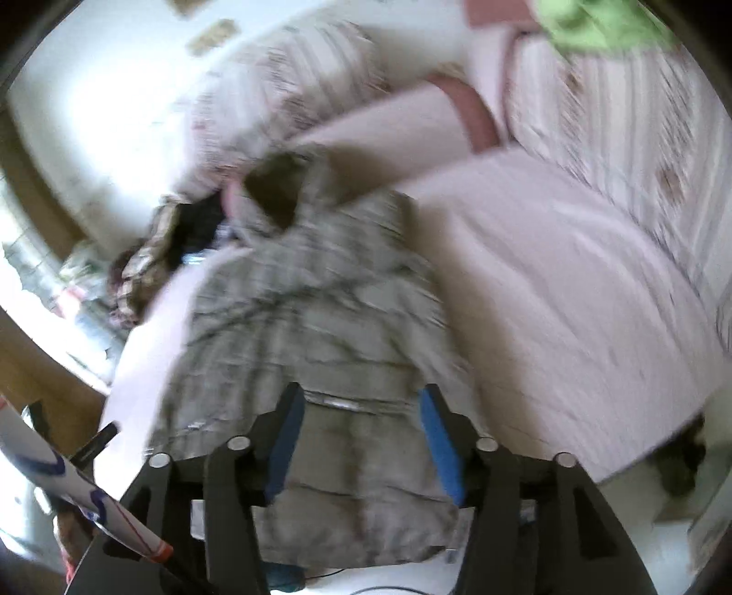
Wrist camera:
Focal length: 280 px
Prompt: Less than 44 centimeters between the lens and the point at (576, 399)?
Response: yes

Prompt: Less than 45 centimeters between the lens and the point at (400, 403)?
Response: yes

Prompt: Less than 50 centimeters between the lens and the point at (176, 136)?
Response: no

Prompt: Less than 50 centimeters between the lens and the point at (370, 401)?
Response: yes

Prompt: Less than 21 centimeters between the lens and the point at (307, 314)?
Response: no

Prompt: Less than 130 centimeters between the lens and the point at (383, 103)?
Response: yes

